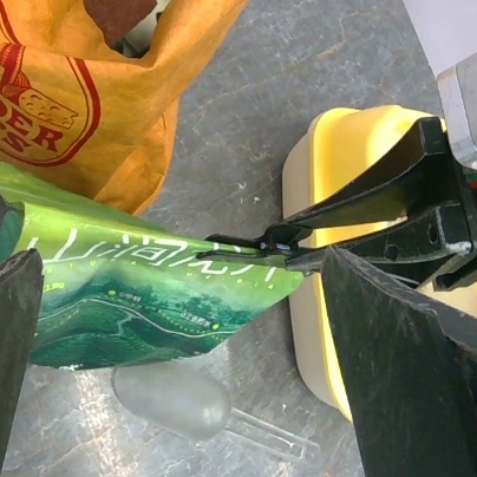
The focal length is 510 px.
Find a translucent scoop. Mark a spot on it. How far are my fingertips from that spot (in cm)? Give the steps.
Where the fingertips would meet: at (182, 259), depth ≈ 14.9 cm
Translucent scoop: at (168, 393), depth ≈ 47.6 cm
Ahead = object depth - fingertip depth = 47.6 - 14.9 = 32.7 cm
Right of the fingertips ≈ -1.7 cm
Down from the fingertips ≈ 16.7 cm
Distance = sqrt(ahead^2 + right^2 + down^2) = sqrt(32.7^2 + (-1.7)^2 + 16.7^2) = 36.8 cm
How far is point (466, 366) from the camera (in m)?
0.074
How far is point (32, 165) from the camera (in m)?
0.400
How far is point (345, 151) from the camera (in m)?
0.545
